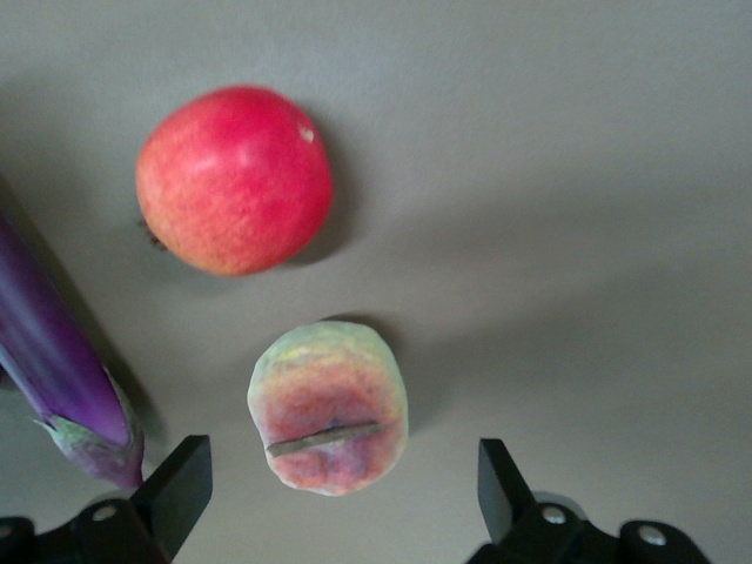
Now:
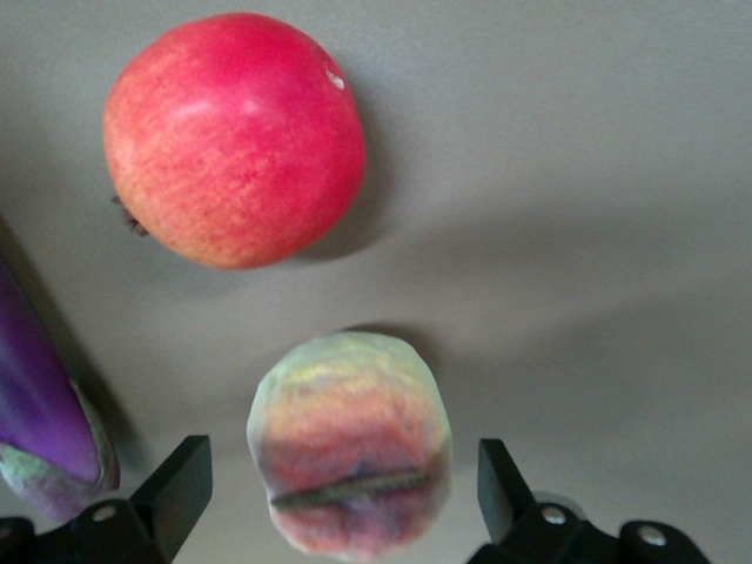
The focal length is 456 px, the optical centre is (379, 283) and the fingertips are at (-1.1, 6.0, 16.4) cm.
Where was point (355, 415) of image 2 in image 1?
[328, 382]
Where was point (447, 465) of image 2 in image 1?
[400, 419]
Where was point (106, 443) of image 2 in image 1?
[133, 415]
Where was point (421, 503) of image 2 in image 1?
[380, 448]
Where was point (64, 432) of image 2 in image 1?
[100, 407]
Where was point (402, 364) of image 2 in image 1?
[364, 345]
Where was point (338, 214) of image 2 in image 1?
[312, 232]
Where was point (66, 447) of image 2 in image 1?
[102, 418]
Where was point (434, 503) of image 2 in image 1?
[390, 448]
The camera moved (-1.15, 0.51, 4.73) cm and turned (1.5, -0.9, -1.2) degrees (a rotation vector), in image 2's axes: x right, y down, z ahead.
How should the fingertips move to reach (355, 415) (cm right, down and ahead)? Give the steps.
In image 1: (328, 382)
Lens distortion: small
With the camera's turn undone = (328, 382) rotated by (-1.5, 0.9, 1.2) degrees = (333, 393)
Parallax in x = 333 − 355 = -22 px
Pixels from centre = 333 − 379 = -46 px
Depth = (focal length × move right − pixels from centre × move ahead) ÷ parallax = (456 × (-1.15) − (-46) × 4.73) ÷ (-22) = (-524.4 − (-217.58)) ÷ (-22) = -306.82 ÷ (-22) = 13.9 cm
Right of the camera = (x − centre x) × depth ÷ focal length = (355 − 379) × 13.9 ÷ 456 = -0.7 cm
Down from the camera = (y − centre y) × depth ÷ focal length = (415 − 283) × 13.9 ÷ 456 = 4.0 cm
Offset = (right, down, depth) − fingertips = (-0.7, 4.0, 13.9) − (-1.1, 6.0, 16.4) = (0.4, -2.0, -2.5) cm
Between the fingers? no
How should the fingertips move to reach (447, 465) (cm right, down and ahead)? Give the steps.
In image 1: (400, 419)
Lens distortion: small
With the camera's turn undone = (400, 419) rotated by (-1.5, 0.9, 1.2) degrees = (404, 433)
Parallax in x = 404 − 447 = -43 px
Pixels from centre = 404 − 379 = 25 px
Depth = (focal length × move right − pixels from centre × move ahead) ÷ parallax = (456 × (-1.15) − 25 × 4.73) ÷ (-43) = (-524.4 − 118.25) ÷ (-43) = -642.65 ÷ (-43) = 14.9 cm
Right of the camera = (x − centre x) × depth ÷ focal length = (447 − 379) × 14.9 ÷ 456 = 2.2 cm
Down from the camera = (y − centre y) × depth ÷ focal length = (465 − 283) × 14.9 ÷ 456 = 5.9 cm
Offset = (right, down, depth) − fingertips = (2.2, 5.9, 14.9) − (-1.1, 6.0, 16.4) = (3.3, -0.1, -1.5) cm
Between the fingers? maybe
